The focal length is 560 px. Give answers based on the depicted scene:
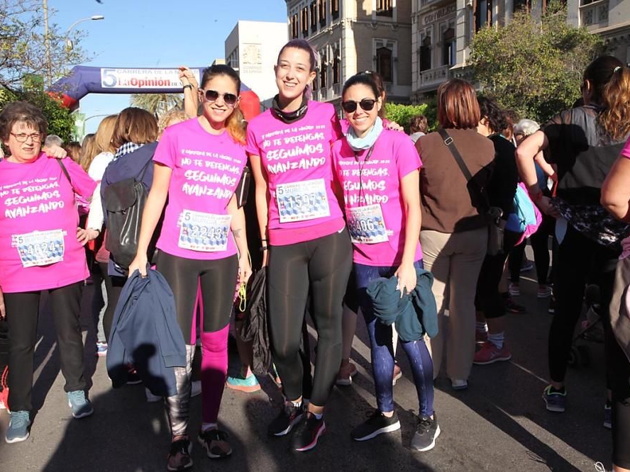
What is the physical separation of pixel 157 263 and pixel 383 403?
1.53 metres

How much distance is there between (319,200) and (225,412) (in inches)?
66.2

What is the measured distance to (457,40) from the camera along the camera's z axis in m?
26.3

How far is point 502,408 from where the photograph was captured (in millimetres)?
3646

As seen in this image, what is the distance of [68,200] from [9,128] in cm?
53

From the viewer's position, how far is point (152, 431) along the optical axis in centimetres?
357

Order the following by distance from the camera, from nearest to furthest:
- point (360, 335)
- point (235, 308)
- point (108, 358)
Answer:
1. point (108, 358)
2. point (235, 308)
3. point (360, 335)

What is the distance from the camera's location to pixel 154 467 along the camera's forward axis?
10.2 feet

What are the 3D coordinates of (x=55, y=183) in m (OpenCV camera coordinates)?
(-1.60, -0.32, 3.50)

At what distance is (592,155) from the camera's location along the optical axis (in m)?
3.07

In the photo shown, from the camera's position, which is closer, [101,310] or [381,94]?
[381,94]

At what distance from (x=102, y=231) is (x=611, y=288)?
369 centimetres

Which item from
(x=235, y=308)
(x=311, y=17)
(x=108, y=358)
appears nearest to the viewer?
(x=108, y=358)

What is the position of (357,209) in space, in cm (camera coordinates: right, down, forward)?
(24, -15, 310)

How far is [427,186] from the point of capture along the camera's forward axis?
365cm

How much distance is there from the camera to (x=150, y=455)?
3.26 metres

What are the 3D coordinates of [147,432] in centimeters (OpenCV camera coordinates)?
(-106, 124, 356)

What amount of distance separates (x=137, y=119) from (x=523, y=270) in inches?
228

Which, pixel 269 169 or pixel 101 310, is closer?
pixel 269 169

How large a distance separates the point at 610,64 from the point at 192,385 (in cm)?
348

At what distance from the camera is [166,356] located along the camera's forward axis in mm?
2818

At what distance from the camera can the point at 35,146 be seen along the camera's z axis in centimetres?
345

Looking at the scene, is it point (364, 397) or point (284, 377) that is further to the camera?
point (364, 397)
